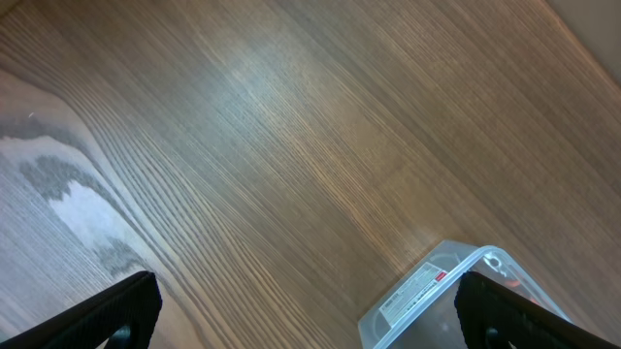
How far do I need to slide sideways to line up with the container located at x=410, y=320? Tell me briefly.
Probably 9.5 centimeters right.

Forward distance along the tool axis, fingertips to the container located at x=410, y=320? Tell me briefly.
13.8 centimeters or so.

For alignment with the container located at x=410, y=320, how much vertical motion in the tool frame does the gripper need? Tell me briefly.
Should be 18.4 centimeters down.

